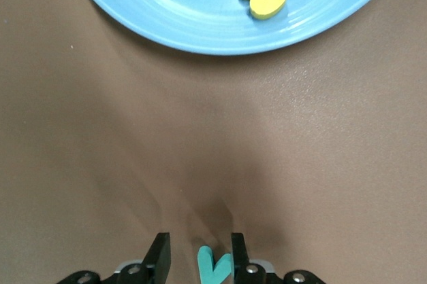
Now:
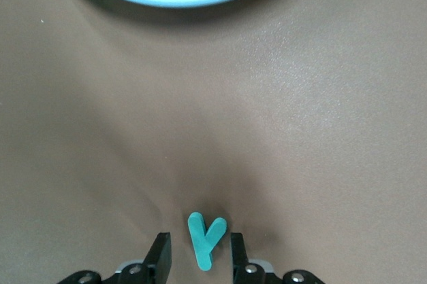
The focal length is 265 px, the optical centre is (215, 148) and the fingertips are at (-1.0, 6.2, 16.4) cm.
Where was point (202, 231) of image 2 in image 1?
[211, 266]
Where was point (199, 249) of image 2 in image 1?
[206, 283]
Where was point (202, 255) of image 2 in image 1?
out of view
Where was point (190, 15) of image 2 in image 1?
[219, 62]
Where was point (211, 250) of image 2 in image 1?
out of view
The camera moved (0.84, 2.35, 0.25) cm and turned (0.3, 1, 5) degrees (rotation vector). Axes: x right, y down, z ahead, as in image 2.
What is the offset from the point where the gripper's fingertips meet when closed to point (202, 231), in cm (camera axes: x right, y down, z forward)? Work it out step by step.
Same point in image 1: (211, 266)
Lens distortion: small
With the camera's turn undone = (211, 266) rotated by (-0.3, -1, -5) degrees = (217, 268)
Shift in y = 268 - 231 = 37 px
Pixels from centre = 268 - 148 = 120 px
Depth = (focal length · move down - pixels from centre · move ahead) / shift = (265 · 2.35 - 120 · 0.25) / 37 = (622.75 - 30) / 37 = 592.75 / 37 = 16.0 cm
Right of the camera = (x - centre x) · depth / focal length = (202 - 215) · 16.0 / 265 = -0.8 cm
Down from the camera = (y - centre y) · depth / focal length = (231 - 148) · 16.0 / 265 = 5.0 cm
Offset = (right, down, depth) - fingertips = (-0.8, 5.0, 16.0) - (-1.0, 6.2, 16.4) = (0.2, -1.2, -0.4) cm
Would the fingertips close on that exact spot? maybe
